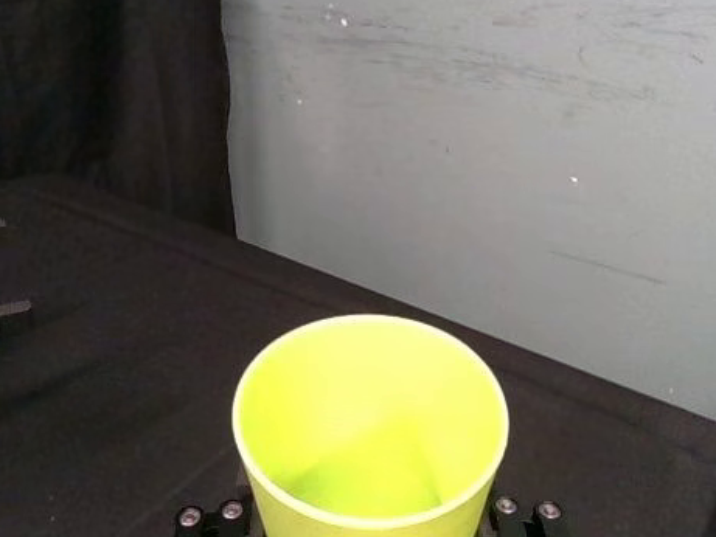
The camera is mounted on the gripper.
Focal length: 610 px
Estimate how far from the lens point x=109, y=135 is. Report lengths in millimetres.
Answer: 851 millimetres, roughly.
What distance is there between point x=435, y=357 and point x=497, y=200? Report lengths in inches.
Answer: approx 23.5 inches
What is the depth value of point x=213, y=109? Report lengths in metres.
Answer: 0.817 metres, roughly.
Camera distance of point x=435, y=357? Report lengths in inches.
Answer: Estimated at 6.2 inches.
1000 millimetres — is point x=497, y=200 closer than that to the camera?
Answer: yes
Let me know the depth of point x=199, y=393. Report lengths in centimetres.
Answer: 41.7 centimetres.
